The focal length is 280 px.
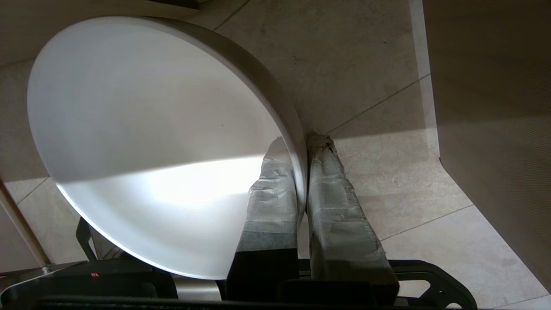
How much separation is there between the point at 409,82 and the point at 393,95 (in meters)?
0.04

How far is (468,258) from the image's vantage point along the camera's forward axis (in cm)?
71.9

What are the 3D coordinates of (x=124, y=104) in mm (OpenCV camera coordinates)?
(-76, -26, 137)

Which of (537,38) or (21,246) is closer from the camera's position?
(537,38)

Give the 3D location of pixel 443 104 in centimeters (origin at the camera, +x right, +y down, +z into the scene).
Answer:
(29.9, -9.2, 49.6)

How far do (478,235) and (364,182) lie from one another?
31.7 cm

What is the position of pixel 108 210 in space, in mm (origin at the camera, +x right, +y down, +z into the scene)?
(-92, 30, 150)

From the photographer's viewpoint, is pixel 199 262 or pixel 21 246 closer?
pixel 199 262

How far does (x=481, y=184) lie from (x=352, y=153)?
287mm

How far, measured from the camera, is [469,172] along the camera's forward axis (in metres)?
0.44

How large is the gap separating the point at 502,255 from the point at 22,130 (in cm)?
137.4

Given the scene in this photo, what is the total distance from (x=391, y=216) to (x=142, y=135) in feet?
2.27

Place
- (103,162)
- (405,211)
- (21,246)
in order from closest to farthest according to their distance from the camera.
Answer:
(103,162)
(405,211)
(21,246)

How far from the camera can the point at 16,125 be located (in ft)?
2.67

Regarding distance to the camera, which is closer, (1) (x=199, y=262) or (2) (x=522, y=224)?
(1) (x=199, y=262)

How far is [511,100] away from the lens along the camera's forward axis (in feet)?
0.94

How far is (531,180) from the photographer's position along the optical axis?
279 millimetres

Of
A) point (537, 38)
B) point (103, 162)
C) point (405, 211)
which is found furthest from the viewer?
point (405, 211)

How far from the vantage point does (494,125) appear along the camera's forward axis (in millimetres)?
331

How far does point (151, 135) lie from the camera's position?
5.94 inches

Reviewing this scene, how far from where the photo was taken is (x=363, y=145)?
0.64m

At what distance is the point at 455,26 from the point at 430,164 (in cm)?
33.7

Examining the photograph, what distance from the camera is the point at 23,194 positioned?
94.3cm
